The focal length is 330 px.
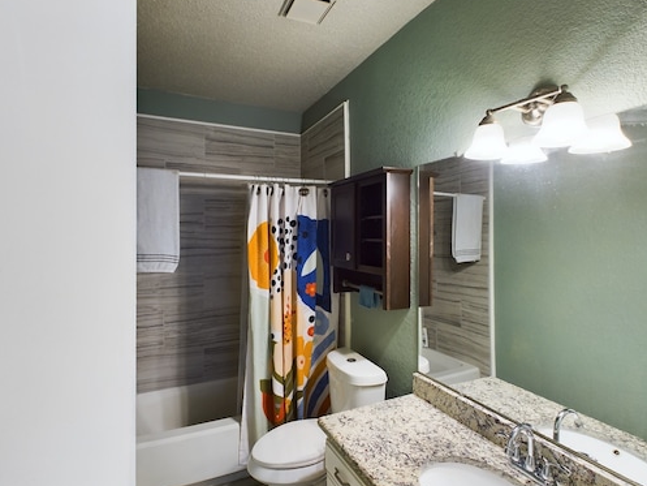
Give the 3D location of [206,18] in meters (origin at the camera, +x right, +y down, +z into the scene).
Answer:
(-0.56, -1.06, 1.49)

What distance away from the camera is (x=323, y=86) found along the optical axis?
7.26 ft

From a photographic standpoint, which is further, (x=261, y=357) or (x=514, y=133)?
(x=261, y=357)

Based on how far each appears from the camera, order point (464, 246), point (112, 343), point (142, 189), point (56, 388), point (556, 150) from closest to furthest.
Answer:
point (56, 388) < point (112, 343) < point (556, 150) < point (464, 246) < point (142, 189)

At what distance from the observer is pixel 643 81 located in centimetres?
87

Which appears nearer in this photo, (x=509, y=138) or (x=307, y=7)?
(x=509, y=138)

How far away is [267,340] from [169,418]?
1.04 m

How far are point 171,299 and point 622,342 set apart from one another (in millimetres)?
2396

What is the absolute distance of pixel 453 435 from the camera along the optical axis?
1.20 m

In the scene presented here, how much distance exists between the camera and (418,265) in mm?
1579

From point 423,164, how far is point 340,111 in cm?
87

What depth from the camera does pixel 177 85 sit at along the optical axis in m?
2.15

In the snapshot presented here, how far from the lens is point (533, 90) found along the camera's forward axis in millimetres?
1093

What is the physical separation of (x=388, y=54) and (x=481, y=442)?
1.75 meters

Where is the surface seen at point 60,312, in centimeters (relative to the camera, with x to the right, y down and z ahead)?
(-30, 8, 37)

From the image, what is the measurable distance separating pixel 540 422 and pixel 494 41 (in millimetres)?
1287

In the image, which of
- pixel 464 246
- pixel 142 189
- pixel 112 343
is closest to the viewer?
pixel 112 343

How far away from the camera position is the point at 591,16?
95 cm

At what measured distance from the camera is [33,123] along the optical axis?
12.0 inches

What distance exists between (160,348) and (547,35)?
267 cm

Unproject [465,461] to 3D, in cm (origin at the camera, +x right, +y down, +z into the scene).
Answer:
(43, 67, 107)

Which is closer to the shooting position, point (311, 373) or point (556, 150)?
point (556, 150)

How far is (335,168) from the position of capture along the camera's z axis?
2.23 metres
